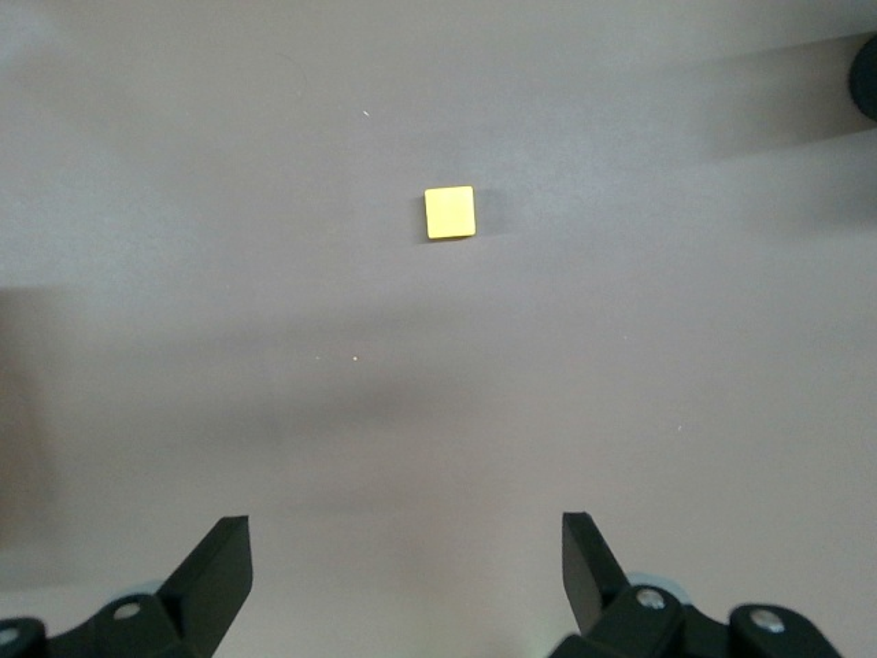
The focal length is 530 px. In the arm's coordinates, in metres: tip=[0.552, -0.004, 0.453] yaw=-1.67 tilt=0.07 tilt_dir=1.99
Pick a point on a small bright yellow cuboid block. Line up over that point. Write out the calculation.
Small bright yellow cuboid block: pixel (448, 204)
Spot straight below the gripper: (454, 322)
Offset right in the picture ≈ -0.003 m
Offset up in the picture ≈ 0.129 m
Picture right, in the arm's axes = (cos(yaw), sin(yaw)) = (cos(-1.67), sin(-1.67)) = (-0.099, -0.995)
Picture up, in the arm's axes = (-sin(yaw), cos(yaw)) = (0.995, -0.099)
Move = offset right · picture right + offset up · picture up = -0.003 · (-0.099, -0.995) + 0.129 · (0.995, -0.099) = (0.129, -0.010) m
New position = tip + move = (0.552, -0.004) + (0.129, -0.010) = (0.681, -0.014) m
Length of the move = √(0.129² + (-0.010)²) = 0.129 m
Already lined up (within 0.02 m)? 0.129 ≥ 0.02, so no
